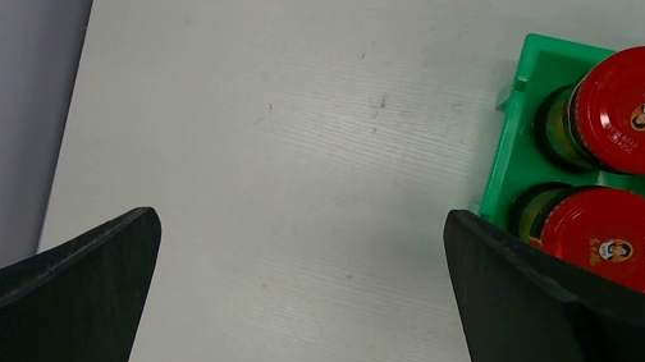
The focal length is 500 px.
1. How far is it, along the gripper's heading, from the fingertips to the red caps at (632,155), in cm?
8.0cm
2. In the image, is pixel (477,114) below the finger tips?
No
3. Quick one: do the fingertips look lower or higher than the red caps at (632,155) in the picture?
Lower
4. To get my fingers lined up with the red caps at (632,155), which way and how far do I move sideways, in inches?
Right by 6.4in
